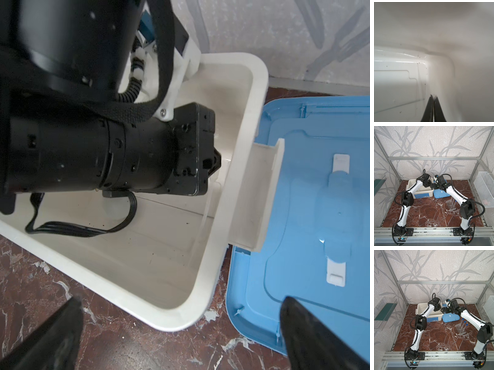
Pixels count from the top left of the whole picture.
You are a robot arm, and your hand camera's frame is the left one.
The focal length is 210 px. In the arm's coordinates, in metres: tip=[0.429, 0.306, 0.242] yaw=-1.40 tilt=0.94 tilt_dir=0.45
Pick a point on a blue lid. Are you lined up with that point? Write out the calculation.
Blue lid: pixel (355, 224)
Spot straight below the gripper: (206, 298)
Gap right in the image ≈ 0.160 m
Gap up in the image ≈ 0.071 m
Image right, in the arm's axes = (cos(yaw), sin(yaw)) = (cos(-1.40), sin(-1.40)) = (0.170, -0.985)
Image up, in the arm's axes = (-sin(yaw), cos(yaw)) = (0.985, 0.170)
Move = gap right · image right + gap up · image up = 0.160 · (0.170, -0.985) + 0.071 · (0.985, 0.170) = (0.097, -0.146) m
Goal = tip + move = (0.429, 0.306) + (0.097, -0.146) = (0.526, 0.160) m
Length of the move = √(0.097² + (-0.146)²) = 0.175 m
Lined up (within 0.02 m)? 0.175 ≥ 0.02, so no
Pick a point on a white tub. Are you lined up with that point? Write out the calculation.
White tub: pixel (179, 320)
Spot straight below the gripper: (206, 298)
Gap right in the image ≈ -0.020 m
Gap up in the image ≈ -0.014 m
Image right, in the arm's axes = (cos(yaw), sin(yaw)) = (cos(-1.40), sin(-1.40)) = (0.170, -0.985)
Image up, in the arm's axes = (-sin(yaw), cos(yaw)) = (0.985, 0.170)
Move = gap right · image right + gap up · image up = -0.020 · (0.170, -0.985) + (-0.014) · (0.985, 0.170) = (-0.017, 0.017) m
Goal = tip + move = (0.429, 0.306) + (-0.017, 0.017) = (0.412, 0.323) m
Length of the move = √((-0.017)² + 0.017²) = 0.024 m
Lined up (within 0.02 m)? 0.024 ≥ 0.02, so no
